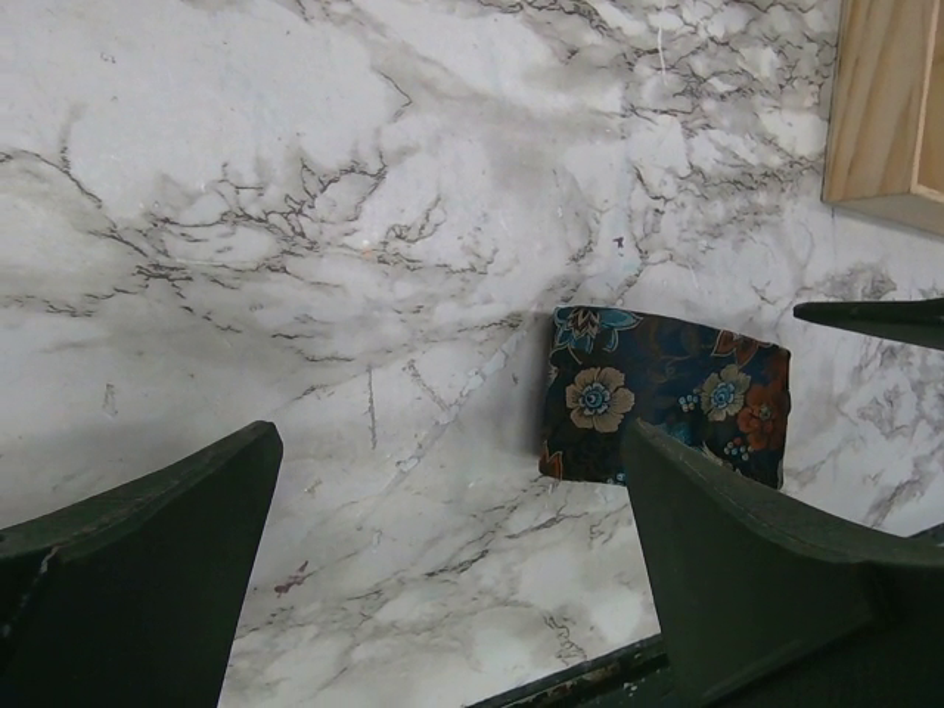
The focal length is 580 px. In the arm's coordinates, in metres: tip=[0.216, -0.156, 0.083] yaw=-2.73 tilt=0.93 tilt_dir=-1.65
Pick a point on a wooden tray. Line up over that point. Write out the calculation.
Wooden tray: pixel (887, 129)
Going straight down, the gripper lands at: (350, 398)
Offset right in the image ≈ 0.310 m
Offset up in the image ≈ 0.135 m
Image right, in the arm's axes = (cos(yaw), sin(yaw)) = (cos(-2.73), sin(-2.73)) = (-0.916, -0.400)
Image up, in the arm's axes = (-sin(yaw), cos(yaw)) = (0.400, -0.916)
Move = offset right × image right + offset up × image up = 0.310 × (-0.916, -0.400) + 0.135 × (0.400, -0.916) = (-0.230, -0.248) m
Goal = tip + move = (0.216, -0.156) + (-0.230, -0.248) = (-0.014, -0.404) m
Distance to move = √((-0.230)² + (-0.248)²) = 0.338 m
Lined up to begin with (within 0.02 m)? 0.338 ≥ 0.02, so no
